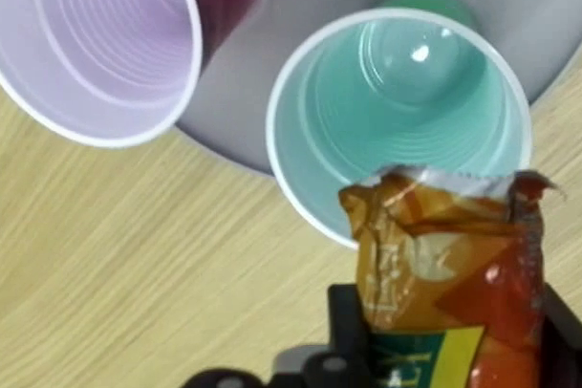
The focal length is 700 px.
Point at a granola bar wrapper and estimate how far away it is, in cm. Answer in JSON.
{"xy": [445, 228], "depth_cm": 14.6}
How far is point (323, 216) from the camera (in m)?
0.271
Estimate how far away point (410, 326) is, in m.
0.148
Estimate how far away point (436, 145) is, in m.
0.335
